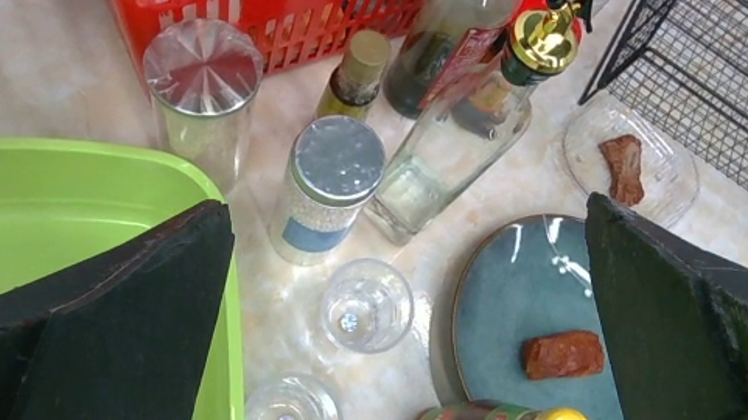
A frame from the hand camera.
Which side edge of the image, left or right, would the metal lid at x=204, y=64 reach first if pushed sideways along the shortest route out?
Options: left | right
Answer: left
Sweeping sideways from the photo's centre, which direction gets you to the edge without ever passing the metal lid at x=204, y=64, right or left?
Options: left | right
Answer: right
